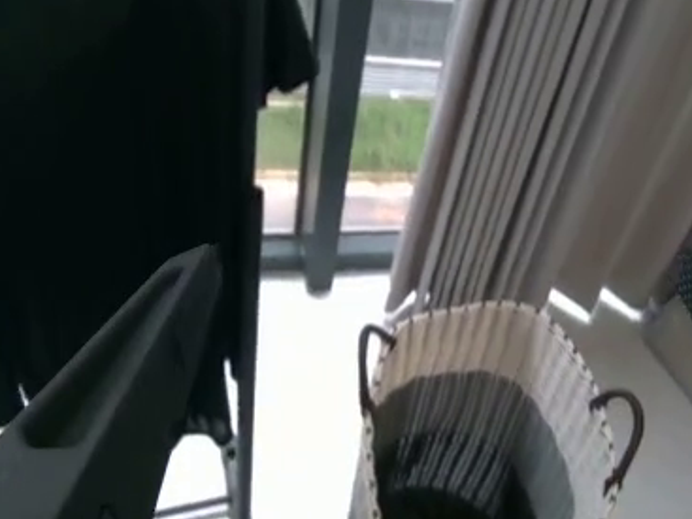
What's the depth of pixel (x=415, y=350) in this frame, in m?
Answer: About 1.001 m
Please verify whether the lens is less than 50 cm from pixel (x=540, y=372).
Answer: No
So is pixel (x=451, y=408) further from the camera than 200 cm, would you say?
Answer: No
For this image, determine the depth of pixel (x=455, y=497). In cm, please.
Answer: About 121.4 cm
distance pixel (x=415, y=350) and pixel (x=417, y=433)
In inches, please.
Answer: About 9.4 in
